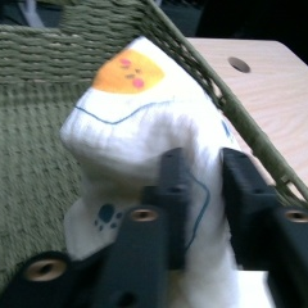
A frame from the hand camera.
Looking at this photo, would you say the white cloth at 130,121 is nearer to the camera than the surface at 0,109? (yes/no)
Yes.

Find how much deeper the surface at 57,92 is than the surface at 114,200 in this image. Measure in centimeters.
18.0 centimeters.

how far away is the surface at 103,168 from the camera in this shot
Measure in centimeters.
13.0 centimeters.

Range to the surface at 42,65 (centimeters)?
30.6 centimeters.

